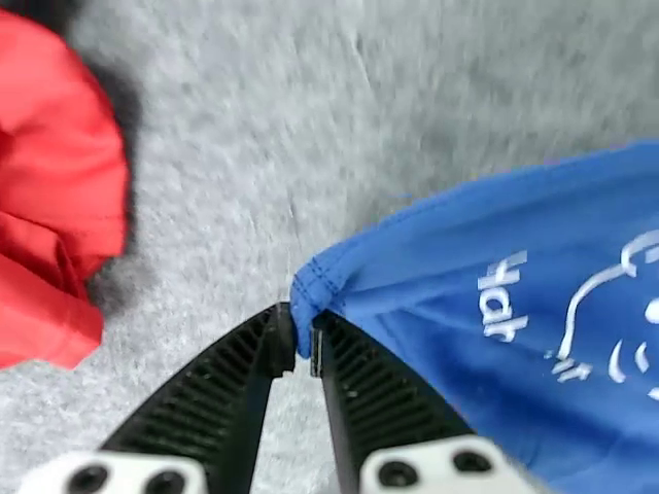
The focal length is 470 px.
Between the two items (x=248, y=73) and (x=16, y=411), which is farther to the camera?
(x=16, y=411)

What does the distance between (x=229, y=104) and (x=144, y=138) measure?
0.040 m

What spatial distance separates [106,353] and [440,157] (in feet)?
0.628

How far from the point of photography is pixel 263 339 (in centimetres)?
11.5

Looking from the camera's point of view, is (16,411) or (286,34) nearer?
(286,34)

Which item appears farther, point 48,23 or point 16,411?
point 16,411

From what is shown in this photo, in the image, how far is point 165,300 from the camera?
23.0 cm

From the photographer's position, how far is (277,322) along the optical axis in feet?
0.401

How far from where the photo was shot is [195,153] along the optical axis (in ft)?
0.671

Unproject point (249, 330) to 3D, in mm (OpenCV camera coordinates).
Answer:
(-17, 23, 118)

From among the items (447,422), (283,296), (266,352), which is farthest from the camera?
(283,296)

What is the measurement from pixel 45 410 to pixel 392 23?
10.33 inches

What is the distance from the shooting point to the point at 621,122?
0.199 metres

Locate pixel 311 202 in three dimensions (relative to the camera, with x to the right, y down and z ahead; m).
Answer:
(-0.002, -0.018, 0.212)

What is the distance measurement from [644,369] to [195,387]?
0.204 m

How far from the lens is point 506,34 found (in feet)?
0.614

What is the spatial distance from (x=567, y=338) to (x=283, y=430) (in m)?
0.149

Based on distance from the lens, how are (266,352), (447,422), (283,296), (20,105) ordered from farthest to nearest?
1. (283,296)
2. (20,105)
3. (266,352)
4. (447,422)

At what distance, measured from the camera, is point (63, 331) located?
190 millimetres

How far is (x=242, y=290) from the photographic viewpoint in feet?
0.749

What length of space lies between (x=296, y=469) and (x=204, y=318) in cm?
10.2

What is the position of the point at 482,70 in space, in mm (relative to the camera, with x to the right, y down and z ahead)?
(68, -70, 192)

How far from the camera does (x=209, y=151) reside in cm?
20.4
